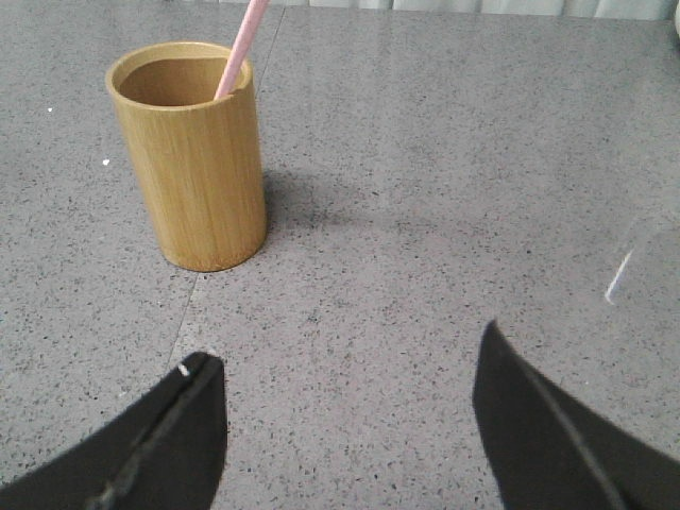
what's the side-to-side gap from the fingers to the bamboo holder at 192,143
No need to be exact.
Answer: The left/right displacement of the bamboo holder at 192,143 relative to the tool tip is 0.08m to the left.
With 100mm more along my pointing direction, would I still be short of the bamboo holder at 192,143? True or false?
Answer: True
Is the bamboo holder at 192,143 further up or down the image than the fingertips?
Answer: In the image, the bamboo holder at 192,143 appears further up.
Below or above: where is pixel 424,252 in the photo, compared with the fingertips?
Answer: In the photo, pixel 424,252 is above the fingertips.
